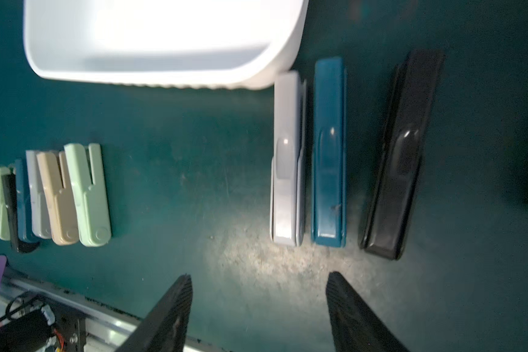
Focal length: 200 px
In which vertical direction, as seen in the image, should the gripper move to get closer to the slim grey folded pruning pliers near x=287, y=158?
Up.
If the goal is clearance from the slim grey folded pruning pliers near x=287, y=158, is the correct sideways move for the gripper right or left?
Left.
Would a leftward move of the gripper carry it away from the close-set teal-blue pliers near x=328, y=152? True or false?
True.
